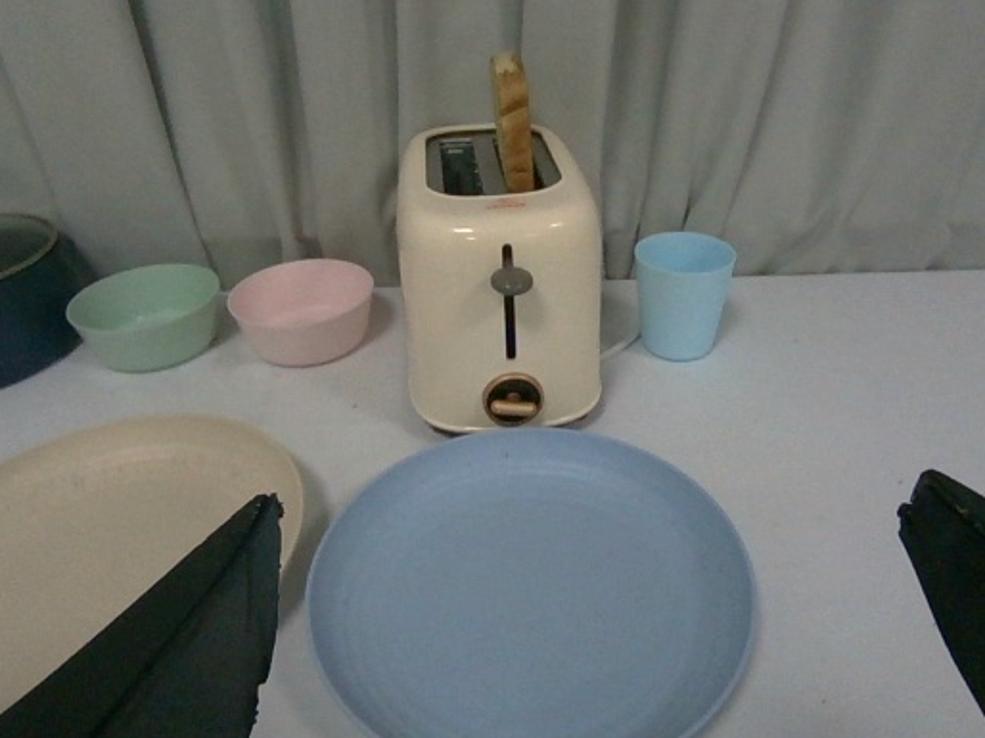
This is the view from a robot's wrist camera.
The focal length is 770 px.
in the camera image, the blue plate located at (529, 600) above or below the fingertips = below
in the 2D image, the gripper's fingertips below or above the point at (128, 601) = above
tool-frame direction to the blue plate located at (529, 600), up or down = down
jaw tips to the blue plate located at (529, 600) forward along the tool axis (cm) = 20
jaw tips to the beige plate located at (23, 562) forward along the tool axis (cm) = 23
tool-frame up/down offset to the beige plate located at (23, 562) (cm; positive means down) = 26
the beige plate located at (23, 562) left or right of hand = left
